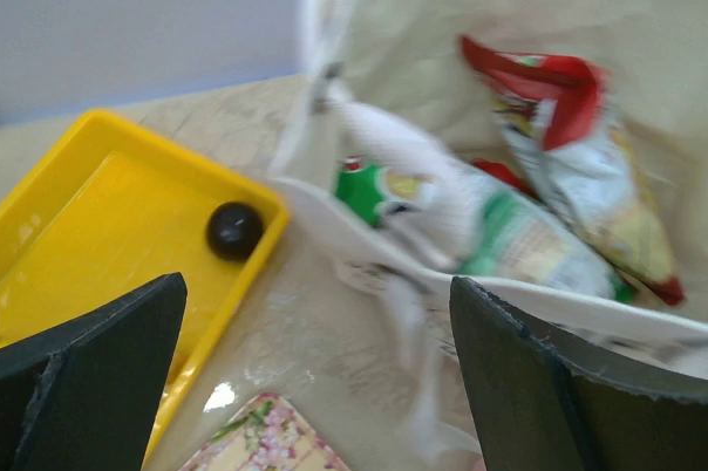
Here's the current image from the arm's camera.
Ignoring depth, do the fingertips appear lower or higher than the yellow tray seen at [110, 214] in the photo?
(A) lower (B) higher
A
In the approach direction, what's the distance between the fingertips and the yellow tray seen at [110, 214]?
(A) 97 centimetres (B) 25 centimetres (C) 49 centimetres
B
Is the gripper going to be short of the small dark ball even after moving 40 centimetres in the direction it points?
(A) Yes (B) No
B
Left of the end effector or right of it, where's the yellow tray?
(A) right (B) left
B
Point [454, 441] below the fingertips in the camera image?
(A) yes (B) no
A
